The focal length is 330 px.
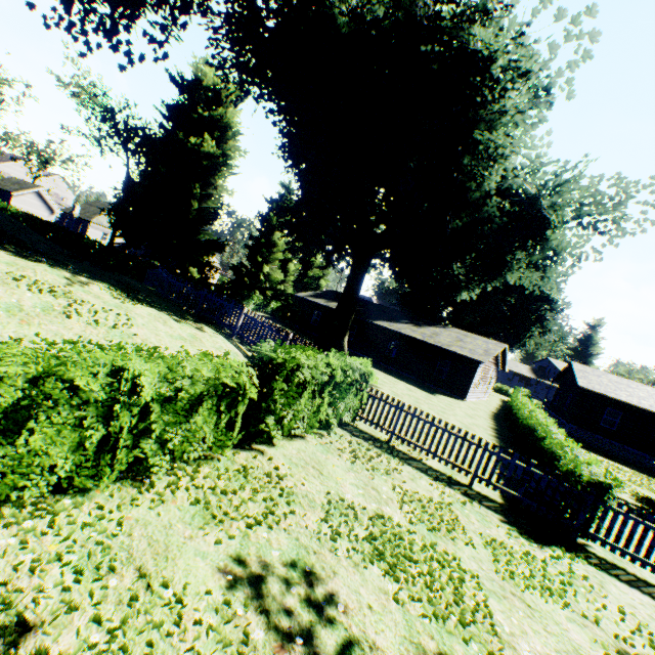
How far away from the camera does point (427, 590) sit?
15.6 feet

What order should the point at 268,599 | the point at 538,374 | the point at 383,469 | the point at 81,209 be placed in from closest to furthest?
the point at 268,599 < the point at 383,469 < the point at 81,209 < the point at 538,374

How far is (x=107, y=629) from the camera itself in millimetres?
2893

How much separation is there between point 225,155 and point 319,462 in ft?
129

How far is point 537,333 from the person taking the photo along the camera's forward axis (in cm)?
4241

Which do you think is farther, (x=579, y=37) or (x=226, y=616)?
(x=579, y=37)

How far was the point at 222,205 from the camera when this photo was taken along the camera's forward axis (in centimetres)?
3769

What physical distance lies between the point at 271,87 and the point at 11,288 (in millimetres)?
17033

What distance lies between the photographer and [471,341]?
29.8 meters

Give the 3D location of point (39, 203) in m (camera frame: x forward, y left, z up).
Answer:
(48.06, 42.28, 18.25)

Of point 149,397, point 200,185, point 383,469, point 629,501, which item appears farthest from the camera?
point 200,185

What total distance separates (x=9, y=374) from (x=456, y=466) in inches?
394

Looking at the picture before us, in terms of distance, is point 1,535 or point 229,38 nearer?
point 1,535

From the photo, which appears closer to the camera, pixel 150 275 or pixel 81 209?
pixel 150 275

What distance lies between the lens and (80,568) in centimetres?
328

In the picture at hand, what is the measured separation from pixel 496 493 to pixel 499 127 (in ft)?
58.4

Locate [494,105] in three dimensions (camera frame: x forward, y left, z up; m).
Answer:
(15.55, -7.94, 10.52)

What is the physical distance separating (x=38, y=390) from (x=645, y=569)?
1291cm

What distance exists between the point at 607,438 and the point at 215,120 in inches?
1878

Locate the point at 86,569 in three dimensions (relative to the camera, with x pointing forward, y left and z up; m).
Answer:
(3.29, 2.42, -2.43)

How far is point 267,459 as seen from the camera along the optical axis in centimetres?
673

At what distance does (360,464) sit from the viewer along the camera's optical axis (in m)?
8.14

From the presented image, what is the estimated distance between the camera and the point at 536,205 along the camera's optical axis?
64.4 feet
